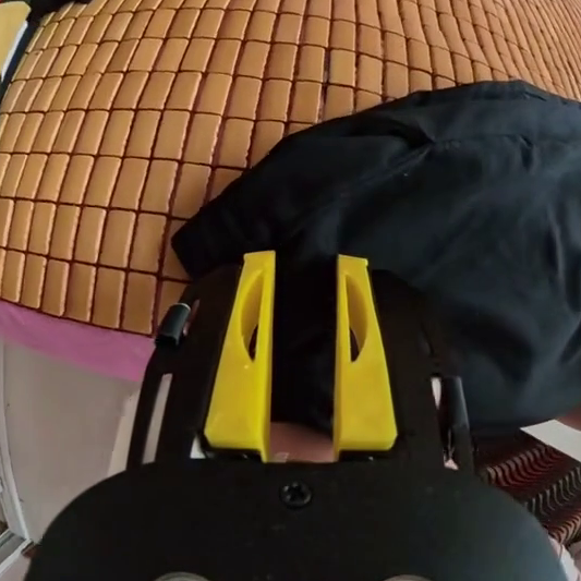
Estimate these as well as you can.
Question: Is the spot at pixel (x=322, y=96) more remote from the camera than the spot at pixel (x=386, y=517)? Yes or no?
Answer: yes

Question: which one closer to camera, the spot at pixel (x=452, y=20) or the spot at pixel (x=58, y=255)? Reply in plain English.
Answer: The spot at pixel (x=58, y=255), by the look of it.

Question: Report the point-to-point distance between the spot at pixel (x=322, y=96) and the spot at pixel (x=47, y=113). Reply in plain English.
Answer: 31.5 cm or so.

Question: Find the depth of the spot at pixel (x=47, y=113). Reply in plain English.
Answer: It's 24.9 cm away.

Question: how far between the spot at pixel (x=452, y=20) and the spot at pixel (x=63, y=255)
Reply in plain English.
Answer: It comes to 58.2 cm.

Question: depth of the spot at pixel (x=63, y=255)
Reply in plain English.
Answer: I'd say 24.7 cm.

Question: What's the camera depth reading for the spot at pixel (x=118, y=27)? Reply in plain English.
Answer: Maybe 25.8 cm.

